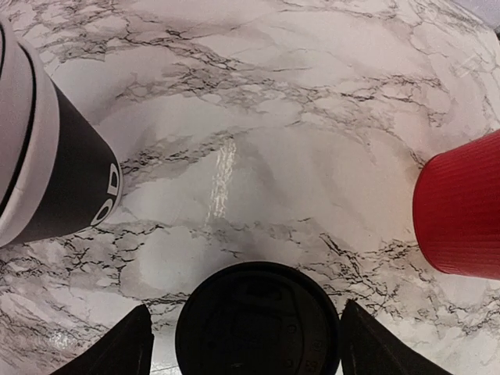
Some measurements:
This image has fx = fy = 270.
Question: Which way, rightward or leftward in the camera's view, must the black-lidded black paper cup located at (66, 183) be slid to knock into the red cup located at (457, 189)?
Answer: Rightward.

Question: Dragging both straight at the camera, does the red cup located at (457, 189) reach it before the black-lidded black paper cup located at (66, 183)?
Answer: No.

Question: To keep a napkin apart from the red cup located at (457, 189), which side of the photo, left or right, should it be placed on?
Answer: Left.

Question: Should the photographer's focus distance for the black-lidded black paper cup located at (66, 183) be set nearer or farther compared with that for the red cup located at (457, 189)?
Answer: Nearer.

